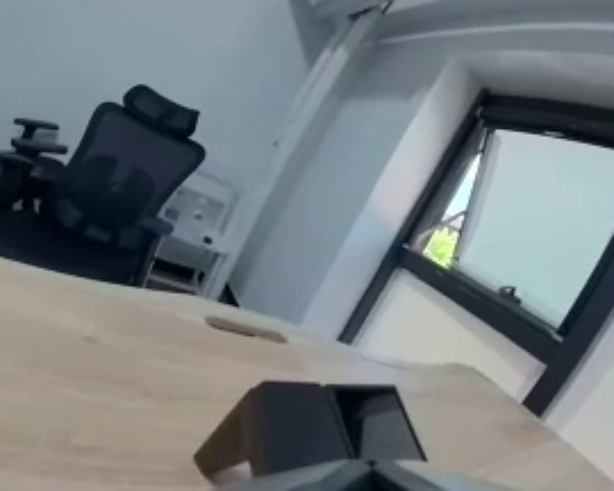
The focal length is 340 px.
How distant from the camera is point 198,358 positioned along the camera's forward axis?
0.325m

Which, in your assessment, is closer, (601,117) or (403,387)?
(403,387)

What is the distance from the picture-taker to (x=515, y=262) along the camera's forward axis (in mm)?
1305

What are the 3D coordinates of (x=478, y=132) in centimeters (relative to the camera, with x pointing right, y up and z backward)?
(75.6, 53.3, -141.6)

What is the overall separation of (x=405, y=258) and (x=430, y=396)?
1.032 m

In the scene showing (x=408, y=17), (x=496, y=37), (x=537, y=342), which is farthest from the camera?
(x=408, y=17)

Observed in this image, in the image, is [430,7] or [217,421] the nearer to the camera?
[217,421]

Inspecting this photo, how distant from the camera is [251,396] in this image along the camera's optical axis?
0.534ft

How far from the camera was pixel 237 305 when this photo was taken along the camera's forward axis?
2080 millimetres

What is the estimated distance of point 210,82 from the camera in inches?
77.16

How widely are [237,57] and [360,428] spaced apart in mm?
2212

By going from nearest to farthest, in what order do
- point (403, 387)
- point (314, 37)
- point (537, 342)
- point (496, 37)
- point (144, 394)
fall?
point (144, 394) → point (403, 387) → point (537, 342) → point (496, 37) → point (314, 37)

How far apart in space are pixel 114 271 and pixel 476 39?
1.638m

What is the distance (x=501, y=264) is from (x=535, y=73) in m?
0.805

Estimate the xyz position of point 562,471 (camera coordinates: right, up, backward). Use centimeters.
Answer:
(41.5, -36.8, -38.9)

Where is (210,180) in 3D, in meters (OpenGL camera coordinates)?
(-0.560, 0.379, -2.008)

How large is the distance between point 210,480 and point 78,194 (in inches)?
55.69

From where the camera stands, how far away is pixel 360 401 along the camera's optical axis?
19.4 centimetres

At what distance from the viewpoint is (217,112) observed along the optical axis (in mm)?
2037

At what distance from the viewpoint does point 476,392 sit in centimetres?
61.2

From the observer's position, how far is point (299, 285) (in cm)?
159.6

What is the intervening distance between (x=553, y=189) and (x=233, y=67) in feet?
5.997
